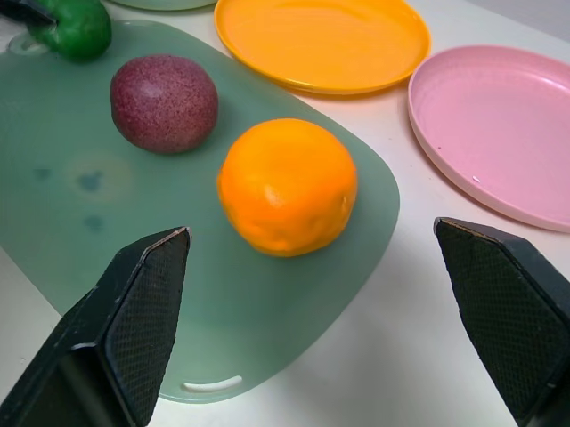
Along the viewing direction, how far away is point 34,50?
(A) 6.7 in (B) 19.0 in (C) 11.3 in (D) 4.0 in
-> C
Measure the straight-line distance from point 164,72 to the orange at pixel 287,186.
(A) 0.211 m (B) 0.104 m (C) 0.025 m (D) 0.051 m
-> B
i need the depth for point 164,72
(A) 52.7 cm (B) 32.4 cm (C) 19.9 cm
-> C
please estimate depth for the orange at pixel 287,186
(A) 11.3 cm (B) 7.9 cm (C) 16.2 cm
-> C
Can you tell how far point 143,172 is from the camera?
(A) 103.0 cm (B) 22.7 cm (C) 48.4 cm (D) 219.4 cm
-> B
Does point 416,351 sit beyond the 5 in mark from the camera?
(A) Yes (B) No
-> A
